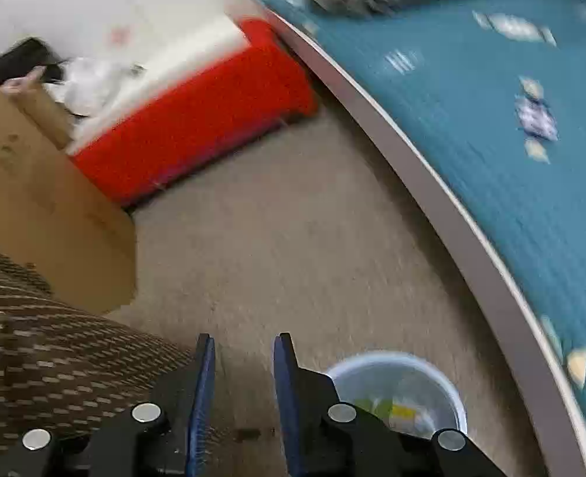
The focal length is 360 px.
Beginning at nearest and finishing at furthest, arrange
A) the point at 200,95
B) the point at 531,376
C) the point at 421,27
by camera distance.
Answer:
the point at 531,376 < the point at 421,27 < the point at 200,95

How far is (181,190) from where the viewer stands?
49.82 inches

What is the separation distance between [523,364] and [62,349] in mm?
476

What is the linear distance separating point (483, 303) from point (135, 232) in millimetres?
1158

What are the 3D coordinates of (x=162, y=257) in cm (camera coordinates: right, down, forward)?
(-42.3, 6.1, 111.6)

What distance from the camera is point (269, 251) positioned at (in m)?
0.99

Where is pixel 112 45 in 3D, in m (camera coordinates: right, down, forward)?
(-0.648, -0.742, 1.094)

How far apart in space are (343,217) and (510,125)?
1.911 feet

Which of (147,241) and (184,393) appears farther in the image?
(147,241)

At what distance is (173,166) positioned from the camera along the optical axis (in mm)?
1176

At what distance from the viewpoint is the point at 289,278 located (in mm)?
920

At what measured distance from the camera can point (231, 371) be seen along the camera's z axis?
826 millimetres

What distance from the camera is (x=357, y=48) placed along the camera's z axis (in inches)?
24.72

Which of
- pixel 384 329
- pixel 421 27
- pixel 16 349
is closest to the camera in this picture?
pixel 16 349

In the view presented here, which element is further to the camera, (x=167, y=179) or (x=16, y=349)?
(x=167, y=179)

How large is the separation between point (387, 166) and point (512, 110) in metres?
0.58

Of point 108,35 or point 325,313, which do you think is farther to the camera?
point 108,35

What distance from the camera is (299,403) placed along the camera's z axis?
8.2 centimetres

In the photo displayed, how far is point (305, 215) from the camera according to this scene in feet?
3.33

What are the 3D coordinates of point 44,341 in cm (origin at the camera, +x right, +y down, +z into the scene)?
(-17.8, 7.4, 20.8)

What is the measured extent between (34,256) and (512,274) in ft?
3.40

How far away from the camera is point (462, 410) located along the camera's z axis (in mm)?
397

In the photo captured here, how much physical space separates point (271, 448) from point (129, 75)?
49.67 inches
